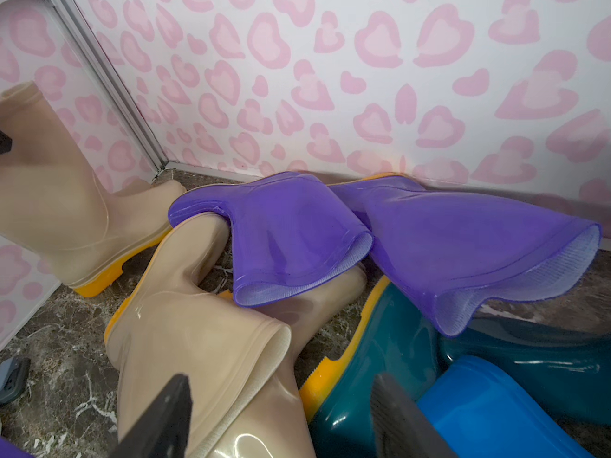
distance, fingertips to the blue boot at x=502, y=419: 9.9 in.
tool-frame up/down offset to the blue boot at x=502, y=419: Down: 6.1 in.
